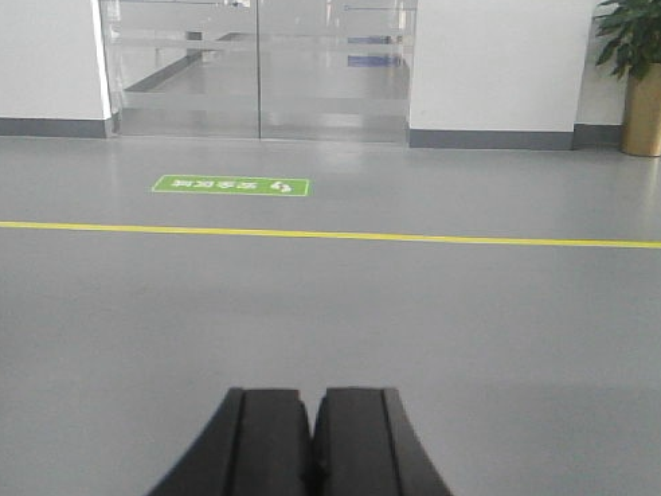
1. Quick check: how far is the surface at column 28, row 227 from the surface at column 135, row 184 in m? Roughly is fine. Just the number.
0.6
2. Quick check: how far is the surface at column 595, row 183 from the surface at column 571, row 459 in m? Roughly is fine. Just the number.
2.1
3. Quick check: how far is the surface at column 484, row 69 from the surface at column 265, row 207 in m? Roughly is fine. Just the number.
1.6
4. From where the camera is, is the surface at column 149, row 453 the more distant one compared to the surface at column 28, row 227?
No
5. Is the surface at column 595, row 183 in excess of 1 metre from the lens?
Yes
6. Okay, the surface at column 135, row 184 versus the surface at column 571, row 459: which one's closer to the camera?
surface at column 571, row 459
